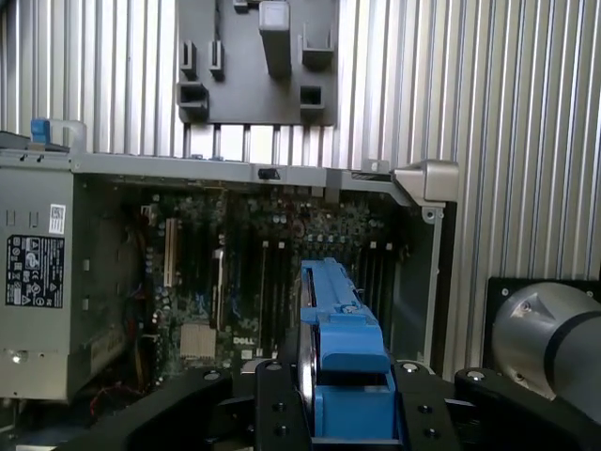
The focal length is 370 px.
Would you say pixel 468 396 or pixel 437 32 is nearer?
pixel 468 396

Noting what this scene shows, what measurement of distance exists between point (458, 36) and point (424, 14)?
5.4cm

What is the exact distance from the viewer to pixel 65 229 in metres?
0.329

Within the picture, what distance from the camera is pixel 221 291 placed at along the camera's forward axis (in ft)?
1.362

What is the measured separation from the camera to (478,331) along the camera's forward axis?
0.525 metres

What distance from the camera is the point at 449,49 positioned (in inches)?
19.66

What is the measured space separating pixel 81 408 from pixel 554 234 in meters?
0.637

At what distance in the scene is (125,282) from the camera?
0.440 metres

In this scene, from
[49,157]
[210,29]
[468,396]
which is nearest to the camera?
[468,396]

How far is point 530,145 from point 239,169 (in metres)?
0.415

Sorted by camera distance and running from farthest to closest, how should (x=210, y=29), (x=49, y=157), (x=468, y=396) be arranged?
(x=210, y=29)
(x=49, y=157)
(x=468, y=396)

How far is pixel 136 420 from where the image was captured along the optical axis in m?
0.088

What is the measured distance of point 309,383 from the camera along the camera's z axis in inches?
4.52

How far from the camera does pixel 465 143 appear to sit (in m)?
0.503

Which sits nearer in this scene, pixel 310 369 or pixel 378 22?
pixel 310 369

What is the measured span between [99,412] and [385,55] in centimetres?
55.7

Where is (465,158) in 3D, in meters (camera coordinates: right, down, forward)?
(0.225, -0.098, 0.504)

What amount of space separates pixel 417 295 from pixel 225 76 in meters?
0.360

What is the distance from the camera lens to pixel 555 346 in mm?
422

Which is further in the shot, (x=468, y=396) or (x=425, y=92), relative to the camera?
(x=425, y=92)

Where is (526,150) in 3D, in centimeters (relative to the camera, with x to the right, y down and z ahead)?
(31.0, -11.0, 50.5)

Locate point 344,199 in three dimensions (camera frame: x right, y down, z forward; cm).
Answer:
(5.7, -4.0, 48.0)

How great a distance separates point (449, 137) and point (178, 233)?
0.381 metres
